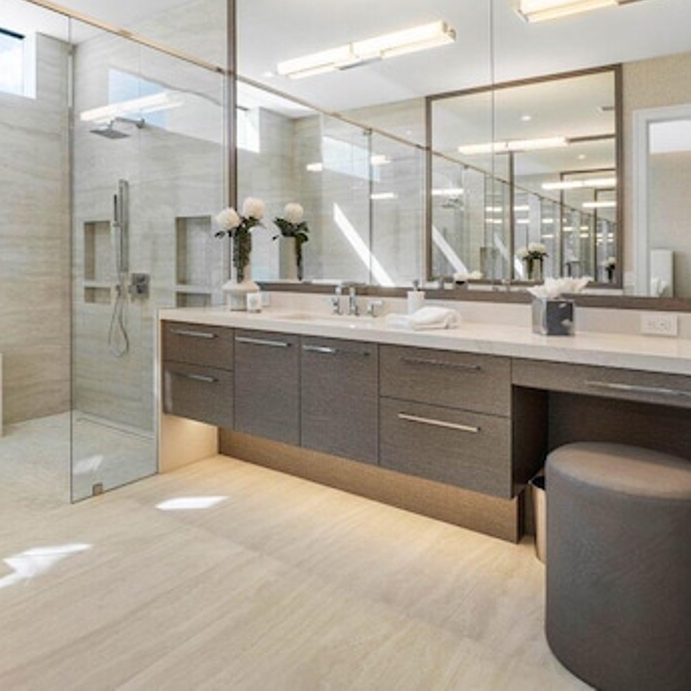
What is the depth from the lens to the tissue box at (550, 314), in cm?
218.6
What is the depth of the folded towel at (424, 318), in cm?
239.8
